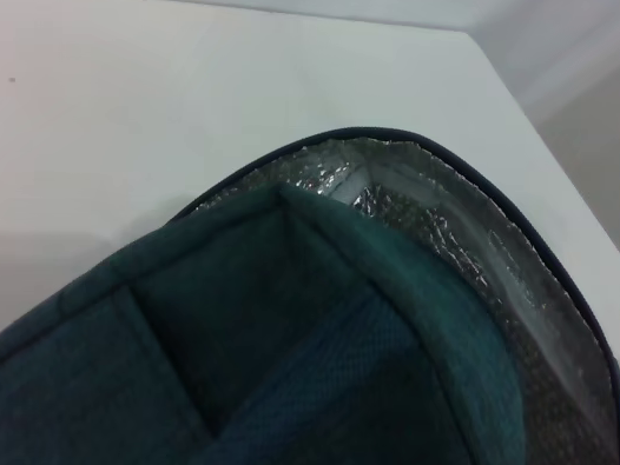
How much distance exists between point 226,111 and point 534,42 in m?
0.68

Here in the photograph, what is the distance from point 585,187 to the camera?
1.54 metres

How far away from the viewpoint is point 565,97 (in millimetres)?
1448

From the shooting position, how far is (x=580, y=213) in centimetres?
82.4

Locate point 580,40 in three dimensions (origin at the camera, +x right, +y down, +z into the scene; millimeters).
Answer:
(423, -301, 1134)

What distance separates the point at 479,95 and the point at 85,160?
0.53 metres

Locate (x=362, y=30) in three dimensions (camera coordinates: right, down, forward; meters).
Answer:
(0.051, -0.198, 0.701)

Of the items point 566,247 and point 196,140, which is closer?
point 196,140

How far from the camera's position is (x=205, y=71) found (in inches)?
19.94

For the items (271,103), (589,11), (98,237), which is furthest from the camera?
(589,11)

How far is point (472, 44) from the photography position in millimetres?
874

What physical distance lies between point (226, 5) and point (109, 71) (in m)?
0.15

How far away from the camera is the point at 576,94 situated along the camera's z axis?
4.839 feet

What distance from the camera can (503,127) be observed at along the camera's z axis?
80.9 centimetres

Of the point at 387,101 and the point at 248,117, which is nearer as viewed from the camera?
the point at 248,117

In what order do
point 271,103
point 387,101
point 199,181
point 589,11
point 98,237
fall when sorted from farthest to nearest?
point 589,11, point 387,101, point 271,103, point 199,181, point 98,237

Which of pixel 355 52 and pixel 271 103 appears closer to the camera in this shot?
pixel 271 103

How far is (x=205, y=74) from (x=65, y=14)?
0.330 ft

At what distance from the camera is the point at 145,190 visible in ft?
1.35

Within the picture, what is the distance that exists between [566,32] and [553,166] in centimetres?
31.8

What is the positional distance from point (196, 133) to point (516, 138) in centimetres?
46.8

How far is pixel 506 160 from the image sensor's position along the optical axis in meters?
0.77

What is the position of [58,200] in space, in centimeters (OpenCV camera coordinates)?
(-12.8, -1.6, 36.8)
